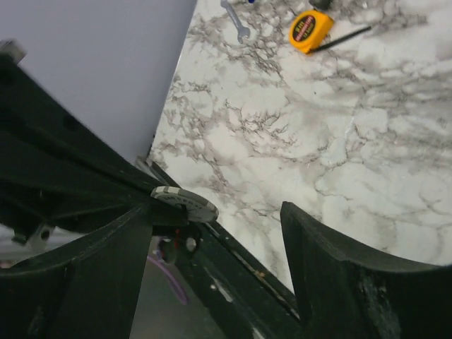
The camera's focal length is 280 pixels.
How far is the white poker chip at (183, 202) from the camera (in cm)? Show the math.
True size ≈ 3.7 cm
Edges: (155, 188), (215, 219)
Size in pixels = √((215 − 155)² + (219 − 188)²) = 68 px
Depth = focal length × true size ÷ size in pixels = 280 × 3.7 ÷ 68 = 15.2 cm
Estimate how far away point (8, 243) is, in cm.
67.2
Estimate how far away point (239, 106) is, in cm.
52.7
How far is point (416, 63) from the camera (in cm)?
31.2
